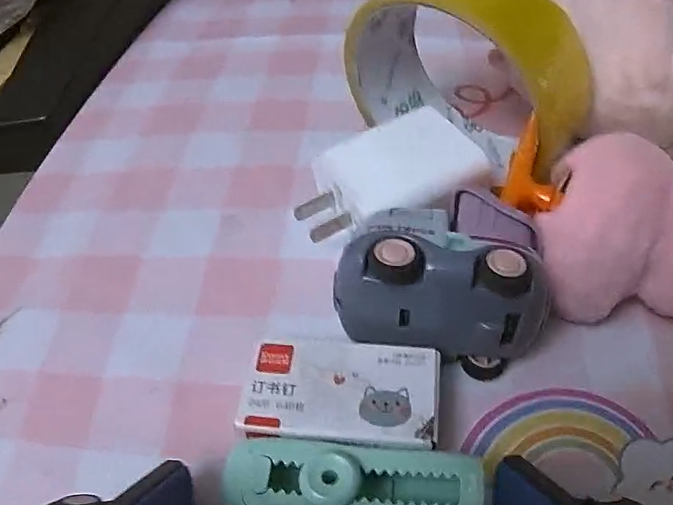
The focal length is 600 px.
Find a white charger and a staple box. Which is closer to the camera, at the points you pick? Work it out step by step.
White charger: pixel (397, 169), depth: about 19.6 cm
Staple box: pixel (341, 393), depth: about 16.1 cm
Comparison: 16.1 < 19.6
Closer to the camera: staple box
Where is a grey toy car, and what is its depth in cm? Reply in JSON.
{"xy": [441, 281], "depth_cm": 15.4}
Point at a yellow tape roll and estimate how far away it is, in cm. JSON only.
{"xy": [473, 13], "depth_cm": 17.0}
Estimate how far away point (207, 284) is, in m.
0.206
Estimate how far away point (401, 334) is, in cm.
17.0
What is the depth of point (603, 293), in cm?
17.5
